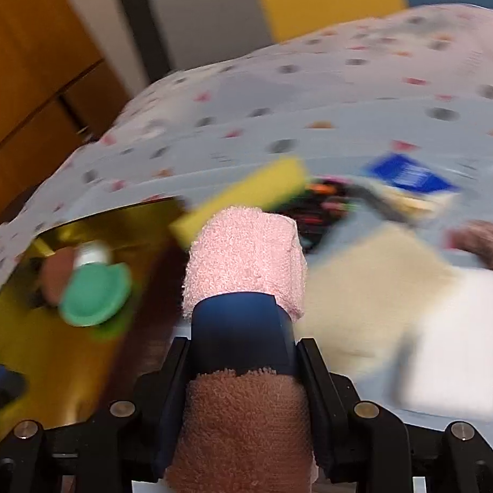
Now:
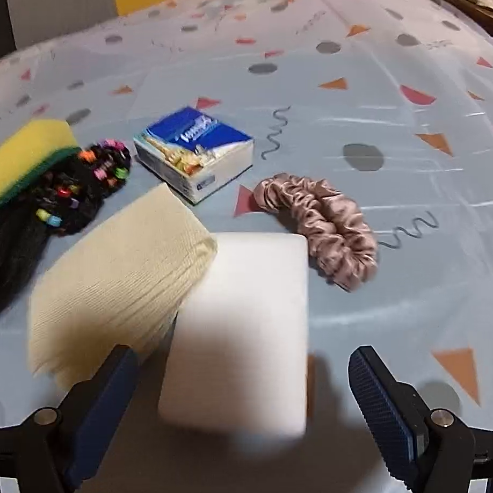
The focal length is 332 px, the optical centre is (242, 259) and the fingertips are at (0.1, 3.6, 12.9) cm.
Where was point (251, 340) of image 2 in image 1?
[472, 348]
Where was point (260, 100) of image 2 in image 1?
[446, 146]
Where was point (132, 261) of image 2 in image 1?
[385, 284]
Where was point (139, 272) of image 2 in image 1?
[394, 292]
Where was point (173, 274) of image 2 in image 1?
[421, 296]
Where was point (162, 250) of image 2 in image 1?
[410, 277]
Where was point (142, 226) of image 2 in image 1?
[388, 257]
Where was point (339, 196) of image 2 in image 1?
out of view
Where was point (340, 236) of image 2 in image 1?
out of view
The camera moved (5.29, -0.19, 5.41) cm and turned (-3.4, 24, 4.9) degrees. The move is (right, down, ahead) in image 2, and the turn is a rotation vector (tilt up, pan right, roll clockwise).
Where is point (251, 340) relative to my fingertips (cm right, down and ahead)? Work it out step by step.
Match in image 1: (472, 348)
Lens distortion: too large to triangulate
Depth by eye ≈ 13.1 cm
Right of the camera = (x - centre x) × depth / focal length = (251 - 242) × 13.1 / 332 = 0.4 cm
Down from the camera = (y - centre y) × depth / focal length = (340 - 259) × 13.1 / 332 = 3.2 cm
From the fingertips = (right, down, depth) - fingertips = (0.4, 3.2, 13.1) - (0.1, 3.6, 12.9) = (0.3, -0.4, 0.2) cm
Is that point where the fingertips would close? yes
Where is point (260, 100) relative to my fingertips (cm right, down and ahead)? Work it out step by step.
Match in image 1: (446, 146)
Lens distortion: too large to triangulate
Depth by eye ≈ 26.9 cm
Right of the camera ≈ 1.6 cm
Down from the camera ≈ -14.1 cm
From the fingertips = (right, down, depth) - fingertips = (1.6, -14.1, 26.9) - (0.1, 3.6, 12.9) = (1.5, -17.7, 14.0) cm
Is that point where the fingertips would close? no
